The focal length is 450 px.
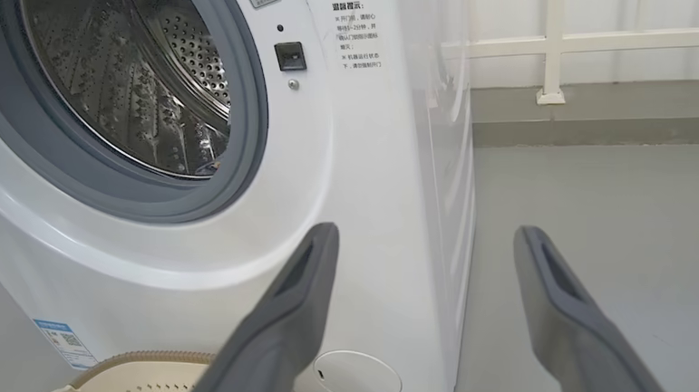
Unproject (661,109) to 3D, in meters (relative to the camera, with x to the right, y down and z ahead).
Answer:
(0.752, -0.206, 0.971)

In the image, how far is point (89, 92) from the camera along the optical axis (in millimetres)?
595

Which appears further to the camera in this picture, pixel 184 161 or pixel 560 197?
pixel 560 197

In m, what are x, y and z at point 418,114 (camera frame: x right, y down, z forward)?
(0.053, -0.063, 0.339)

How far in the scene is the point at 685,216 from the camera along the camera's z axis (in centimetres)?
76.0

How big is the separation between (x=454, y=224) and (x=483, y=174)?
50.3cm

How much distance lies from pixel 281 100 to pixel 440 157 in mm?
158

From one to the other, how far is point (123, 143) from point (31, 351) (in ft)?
1.531

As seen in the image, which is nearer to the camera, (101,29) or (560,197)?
(101,29)

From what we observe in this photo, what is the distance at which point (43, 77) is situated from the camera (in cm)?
52.4

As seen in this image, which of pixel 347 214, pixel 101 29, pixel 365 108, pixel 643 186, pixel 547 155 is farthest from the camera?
pixel 547 155

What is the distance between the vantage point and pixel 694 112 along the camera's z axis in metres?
0.933

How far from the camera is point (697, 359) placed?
1.736 ft

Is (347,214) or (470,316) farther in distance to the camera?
(470,316)

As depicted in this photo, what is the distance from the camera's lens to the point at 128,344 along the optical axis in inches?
24.82

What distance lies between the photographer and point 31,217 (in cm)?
55.1

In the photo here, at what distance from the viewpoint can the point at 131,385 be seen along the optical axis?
0.579 metres

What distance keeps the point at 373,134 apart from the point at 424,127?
0.046 meters

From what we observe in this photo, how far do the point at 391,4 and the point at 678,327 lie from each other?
0.607m

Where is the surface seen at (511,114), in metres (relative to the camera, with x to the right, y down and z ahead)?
(0.392, -0.197, 1.031)

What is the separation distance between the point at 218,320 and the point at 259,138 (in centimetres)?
24.4

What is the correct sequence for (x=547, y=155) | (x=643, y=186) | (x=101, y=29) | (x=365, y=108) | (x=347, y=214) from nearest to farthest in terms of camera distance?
(x=365, y=108) < (x=347, y=214) < (x=101, y=29) < (x=643, y=186) < (x=547, y=155)

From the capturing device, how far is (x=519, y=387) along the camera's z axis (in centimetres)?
56.2
